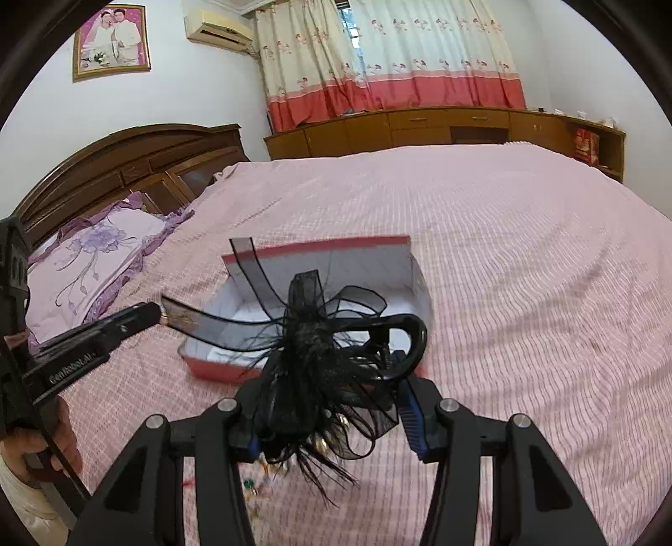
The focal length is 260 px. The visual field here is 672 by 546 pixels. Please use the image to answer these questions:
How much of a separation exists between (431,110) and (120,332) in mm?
2366

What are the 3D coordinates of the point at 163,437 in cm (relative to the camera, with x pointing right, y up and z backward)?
(-5.2, -4.4, -5.6)

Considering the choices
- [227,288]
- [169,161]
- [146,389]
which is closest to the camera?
[146,389]

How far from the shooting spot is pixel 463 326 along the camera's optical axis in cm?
25.8

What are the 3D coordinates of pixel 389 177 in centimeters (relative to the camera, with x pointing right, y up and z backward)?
(17.1, 37.0, -76.0)

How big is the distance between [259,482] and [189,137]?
167.7 cm

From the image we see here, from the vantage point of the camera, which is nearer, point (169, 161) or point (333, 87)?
point (169, 161)

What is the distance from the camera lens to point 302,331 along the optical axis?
0.108 metres

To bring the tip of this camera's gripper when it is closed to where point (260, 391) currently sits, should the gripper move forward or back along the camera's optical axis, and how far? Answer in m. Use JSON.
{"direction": "back", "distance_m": 0.044}

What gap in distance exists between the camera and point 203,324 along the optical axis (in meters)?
0.186

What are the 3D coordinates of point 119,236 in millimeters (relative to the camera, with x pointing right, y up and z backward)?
(-730, 187, -621)

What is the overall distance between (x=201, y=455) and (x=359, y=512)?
0.498ft

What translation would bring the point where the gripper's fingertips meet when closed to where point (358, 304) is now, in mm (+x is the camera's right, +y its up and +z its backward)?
(28, 20, -205)

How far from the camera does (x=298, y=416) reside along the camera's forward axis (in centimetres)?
8.3

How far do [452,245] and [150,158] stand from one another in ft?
4.553

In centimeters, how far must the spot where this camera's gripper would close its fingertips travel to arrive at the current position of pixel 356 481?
11.3

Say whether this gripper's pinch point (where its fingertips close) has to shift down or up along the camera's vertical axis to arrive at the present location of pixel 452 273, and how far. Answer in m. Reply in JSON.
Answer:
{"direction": "up", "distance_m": 0.063}

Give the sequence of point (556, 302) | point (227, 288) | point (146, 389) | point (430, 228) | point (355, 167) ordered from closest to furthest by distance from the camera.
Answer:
point (556, 302)
point (146, 389)
point (227, 288)
point (430, 228)
point (355, 167)

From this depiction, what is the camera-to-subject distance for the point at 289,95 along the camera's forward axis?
6.221 ft

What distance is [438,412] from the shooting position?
2.82 inches

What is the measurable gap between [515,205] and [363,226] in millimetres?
349

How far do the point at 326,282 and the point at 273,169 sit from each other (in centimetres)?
107.0

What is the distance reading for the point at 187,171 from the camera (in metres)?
1.112

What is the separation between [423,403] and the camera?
7.8 cm

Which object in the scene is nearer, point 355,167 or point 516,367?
point 516,367

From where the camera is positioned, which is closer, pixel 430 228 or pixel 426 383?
pixel 426 383

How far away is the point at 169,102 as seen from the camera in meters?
0.984
